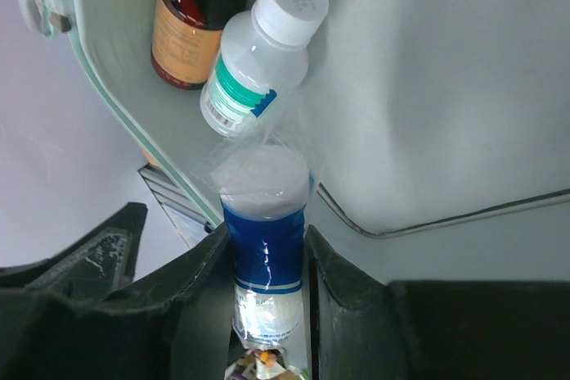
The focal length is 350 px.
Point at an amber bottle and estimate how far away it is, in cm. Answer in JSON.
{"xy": [195, 9], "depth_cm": 16.9}
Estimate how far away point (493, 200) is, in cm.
17.4
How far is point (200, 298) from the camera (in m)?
0.08
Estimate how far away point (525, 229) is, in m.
0.16
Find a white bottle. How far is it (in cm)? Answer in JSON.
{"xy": [260, 68], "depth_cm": 16.3}
